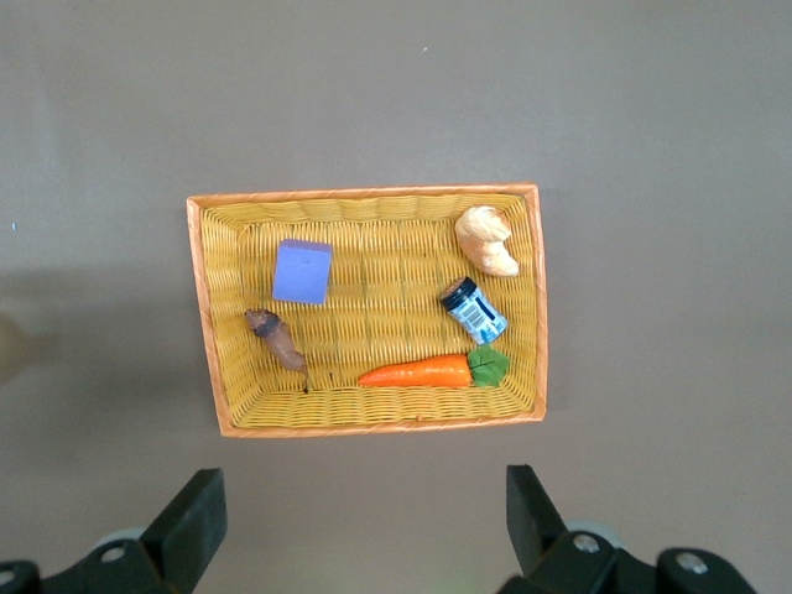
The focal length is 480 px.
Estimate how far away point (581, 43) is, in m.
0.578
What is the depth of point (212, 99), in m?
0.571
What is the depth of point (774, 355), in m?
0.644
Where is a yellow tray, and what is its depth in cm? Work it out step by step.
Position in the image: (212, 309)
Edge pixels: (202, 318), (547, 302)
Apparent span = √((547 - 202)² + (318 - 302)²) = 345 px
Actual span ≈ 39.5 cm
Distance from the camera = focal length × actual span / apparent span = 480 × 39.5 / 345 = 55.0 cm
